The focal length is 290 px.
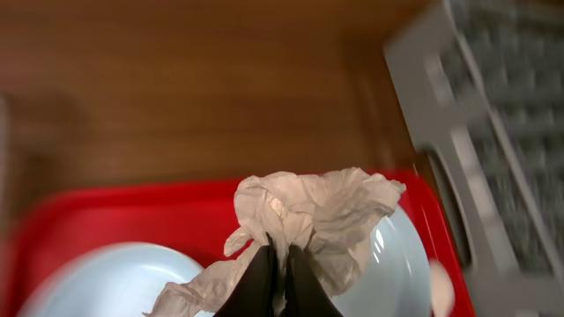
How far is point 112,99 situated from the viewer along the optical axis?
0.278 meters

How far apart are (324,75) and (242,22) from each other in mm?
123

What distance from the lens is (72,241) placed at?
228 mm

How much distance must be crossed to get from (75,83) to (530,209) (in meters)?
0.442

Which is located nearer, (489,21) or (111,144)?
(111,144)

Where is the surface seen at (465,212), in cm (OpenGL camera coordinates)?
(20.1, -5.8, -31.0)

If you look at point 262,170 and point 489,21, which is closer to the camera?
point 262,170

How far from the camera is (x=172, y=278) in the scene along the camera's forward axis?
0.237 metres

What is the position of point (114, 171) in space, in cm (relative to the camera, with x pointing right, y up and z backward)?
(-15.2, -1.1, -25.7)

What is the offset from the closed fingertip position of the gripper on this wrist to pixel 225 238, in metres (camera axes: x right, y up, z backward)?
(-0.052, -0.039, -0.169)

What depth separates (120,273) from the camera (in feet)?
0.738

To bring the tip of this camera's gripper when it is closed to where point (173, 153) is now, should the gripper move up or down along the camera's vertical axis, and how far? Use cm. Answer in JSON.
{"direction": "up", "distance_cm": 3.9}

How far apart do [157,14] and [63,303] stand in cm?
29.6

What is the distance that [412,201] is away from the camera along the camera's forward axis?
13.44 inches

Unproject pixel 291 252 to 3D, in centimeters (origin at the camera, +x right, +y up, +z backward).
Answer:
(0.3, -2.8, -8.5)

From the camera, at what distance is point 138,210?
0.250 meters

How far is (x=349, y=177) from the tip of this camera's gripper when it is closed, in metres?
0.037

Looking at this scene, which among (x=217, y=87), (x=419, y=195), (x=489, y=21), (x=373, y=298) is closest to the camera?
(x=373, y=298)

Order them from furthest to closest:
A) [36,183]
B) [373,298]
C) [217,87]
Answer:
[217,87] > [373,298] > [36,183]

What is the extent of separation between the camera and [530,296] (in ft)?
0.848

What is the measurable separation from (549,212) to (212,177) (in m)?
0.336

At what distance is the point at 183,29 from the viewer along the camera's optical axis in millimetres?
330

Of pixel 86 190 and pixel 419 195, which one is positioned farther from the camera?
pixel 419 195

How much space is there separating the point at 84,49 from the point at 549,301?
0.493 meters

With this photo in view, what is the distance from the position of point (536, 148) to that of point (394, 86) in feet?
0.579

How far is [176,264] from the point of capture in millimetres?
222

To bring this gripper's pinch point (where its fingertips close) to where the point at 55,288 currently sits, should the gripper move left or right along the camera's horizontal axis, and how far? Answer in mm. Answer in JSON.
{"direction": "left", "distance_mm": 143}
